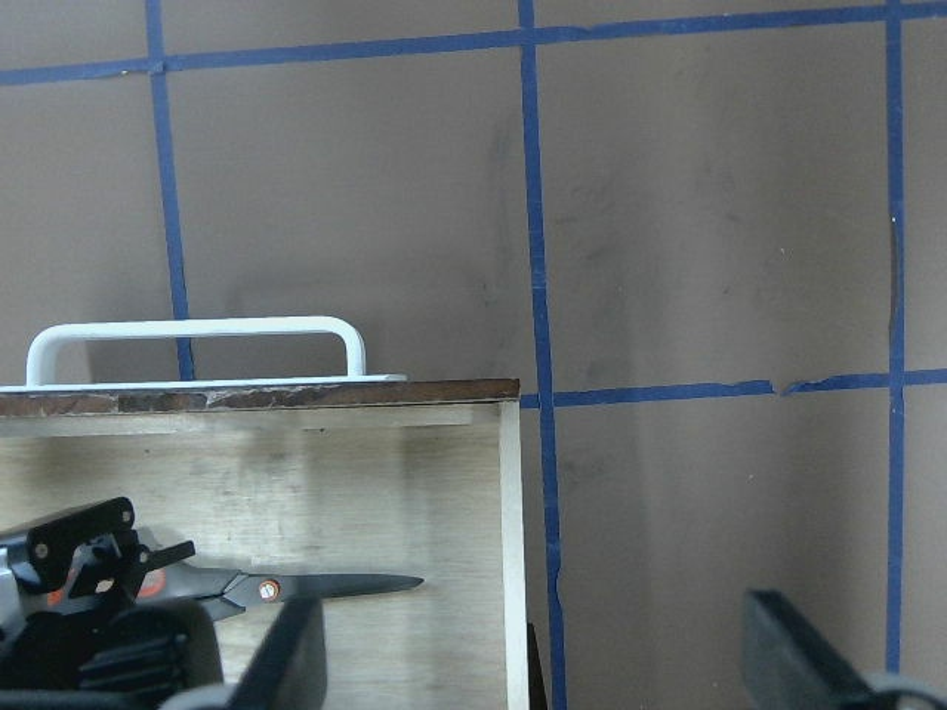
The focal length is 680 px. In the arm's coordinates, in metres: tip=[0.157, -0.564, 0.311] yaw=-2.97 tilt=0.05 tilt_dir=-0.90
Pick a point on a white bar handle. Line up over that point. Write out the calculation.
White bar handle: pixel (45, 348)
Going straight down, the gripper lands at: (511, 459)
Error right in the image ≈ -0.232 m
Error up in the image ≈ 0.057 m
Image right, in the arm's axes = (cos(yaw), sin(yaw)) = (cos(-2.97), sin(-2.97)) = (-0.985, -0.171)
Image up, in the arm's axes = (-sin(yaw), cos(yaw)) = (0.171, -0.985)
Move = error right × image right + error up × image up = -0.232 × (-0.985, -0.171) + 0.057 × (0.171, -0.985) = (0.238, -0.016) m
Goal = tip + move = (0.157, -0.564) + (0.238, -0.016) = (0.395, -0.580) m
Length of the move = √(0.238² + (-0.016)²) = 0.239 m
Lined up already (within 0.02 m)? 0.239 ≥ 0.02, so no
